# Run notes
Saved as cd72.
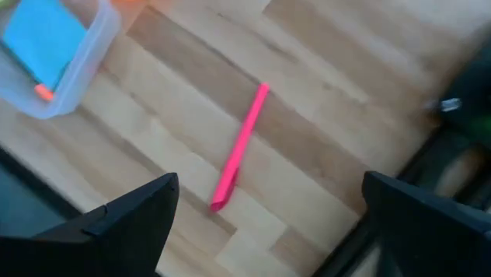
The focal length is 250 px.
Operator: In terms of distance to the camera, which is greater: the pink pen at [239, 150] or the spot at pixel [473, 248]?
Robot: pink pen at [239, 150]
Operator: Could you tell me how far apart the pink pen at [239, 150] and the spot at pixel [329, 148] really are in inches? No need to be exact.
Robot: 4
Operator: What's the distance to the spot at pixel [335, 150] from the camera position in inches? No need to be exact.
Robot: 10
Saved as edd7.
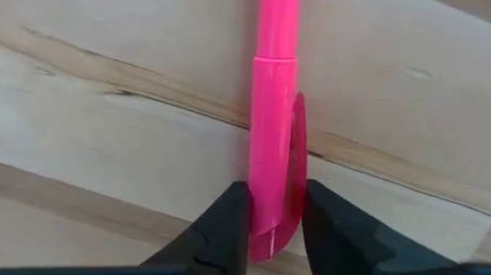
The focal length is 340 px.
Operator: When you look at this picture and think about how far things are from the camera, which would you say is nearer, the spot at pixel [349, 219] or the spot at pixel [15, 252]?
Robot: spot at pixel [349, 219]
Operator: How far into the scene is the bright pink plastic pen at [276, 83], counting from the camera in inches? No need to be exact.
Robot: 4
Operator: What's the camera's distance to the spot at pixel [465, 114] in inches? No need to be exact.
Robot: 4
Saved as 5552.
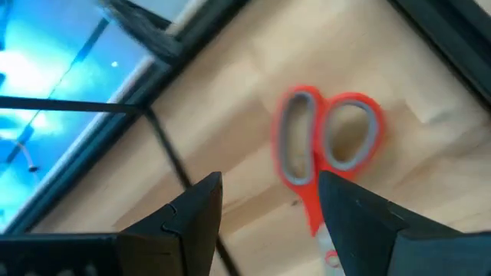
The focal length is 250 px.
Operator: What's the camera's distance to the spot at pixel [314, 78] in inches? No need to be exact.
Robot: 7
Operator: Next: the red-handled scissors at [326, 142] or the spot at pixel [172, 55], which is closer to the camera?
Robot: red-handled scissors at [326, 142]
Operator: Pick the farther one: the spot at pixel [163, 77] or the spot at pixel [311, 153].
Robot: spot at pixel [163, 77]
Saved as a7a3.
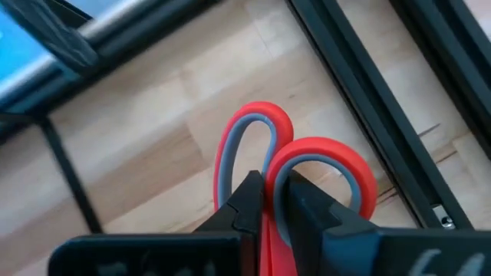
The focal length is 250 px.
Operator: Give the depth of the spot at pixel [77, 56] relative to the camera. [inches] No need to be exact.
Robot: 6
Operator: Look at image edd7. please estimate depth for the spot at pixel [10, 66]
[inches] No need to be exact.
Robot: 4
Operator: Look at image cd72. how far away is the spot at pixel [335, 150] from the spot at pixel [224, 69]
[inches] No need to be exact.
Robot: 5
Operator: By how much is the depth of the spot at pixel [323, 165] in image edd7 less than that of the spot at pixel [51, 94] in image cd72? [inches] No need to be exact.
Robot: 6
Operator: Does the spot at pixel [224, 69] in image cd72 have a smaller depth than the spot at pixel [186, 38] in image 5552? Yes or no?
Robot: No
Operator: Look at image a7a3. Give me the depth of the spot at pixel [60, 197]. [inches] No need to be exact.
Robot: 8
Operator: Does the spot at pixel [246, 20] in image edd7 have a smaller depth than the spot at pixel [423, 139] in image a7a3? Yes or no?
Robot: Yes
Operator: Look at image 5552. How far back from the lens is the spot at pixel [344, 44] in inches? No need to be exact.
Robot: 7
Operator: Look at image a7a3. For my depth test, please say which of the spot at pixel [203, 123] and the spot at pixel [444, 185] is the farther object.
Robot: spot at pixel [203, 123]
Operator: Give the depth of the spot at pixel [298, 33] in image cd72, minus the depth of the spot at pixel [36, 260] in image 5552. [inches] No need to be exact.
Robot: 8
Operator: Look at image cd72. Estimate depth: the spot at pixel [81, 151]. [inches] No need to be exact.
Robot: 11
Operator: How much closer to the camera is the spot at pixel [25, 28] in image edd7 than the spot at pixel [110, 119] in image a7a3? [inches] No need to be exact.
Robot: 4
